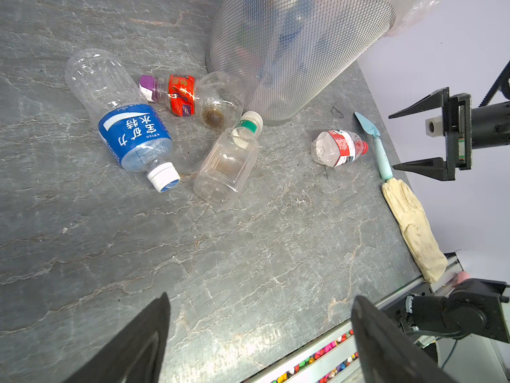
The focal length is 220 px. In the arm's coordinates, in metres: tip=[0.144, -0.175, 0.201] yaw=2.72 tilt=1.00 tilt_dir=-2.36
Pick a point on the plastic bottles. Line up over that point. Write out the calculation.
Plastic bottles: at (124, 126)
Spot straight below the gripper: (169, 303)
Offset right in the picture ≈ -0.082 m
Offset up in the picture ≈ 0.161 m
Picture right, in the arm's axes = (cos(yaw), sin(yaw)) = (cos(2.72), sin(2.72)) = (-0.912, 0.409)
Picture up, in the arm's axes = (-sin(yaw), cos(yaw)) = (-0.409, -0.912)
Move = offset right · picture right + offset up · picture up = -0.082 · (-0.912, 0.409) + 0.161 · (-0.409, -0.912) = (0.009, -0.180) m
Goal = tip + move = (0.144, -0.175) + (0.009, -0.180) = (0.153, -0.355) m
Distance to move = √(0.009² + (-0.180)²) = 0.180 m
Lined up to begin with (within 0.02 m)? 0.180 ≥ 0.02, so no
